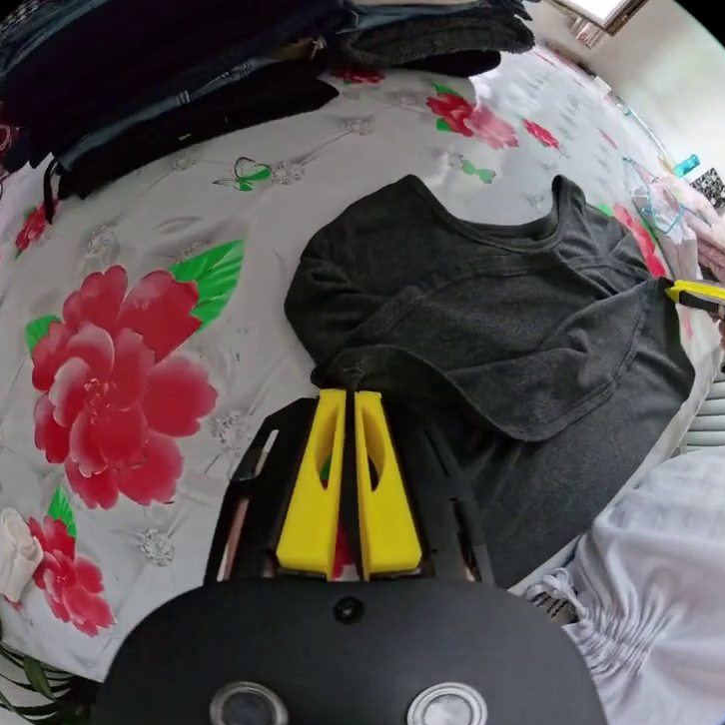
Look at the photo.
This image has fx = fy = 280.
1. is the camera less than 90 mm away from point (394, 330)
No
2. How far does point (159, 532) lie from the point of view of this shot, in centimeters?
15.9
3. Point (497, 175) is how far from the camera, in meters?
0.299
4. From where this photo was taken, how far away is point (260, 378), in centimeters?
19.9
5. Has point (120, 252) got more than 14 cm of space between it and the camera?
Yes
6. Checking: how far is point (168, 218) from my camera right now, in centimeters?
21.0
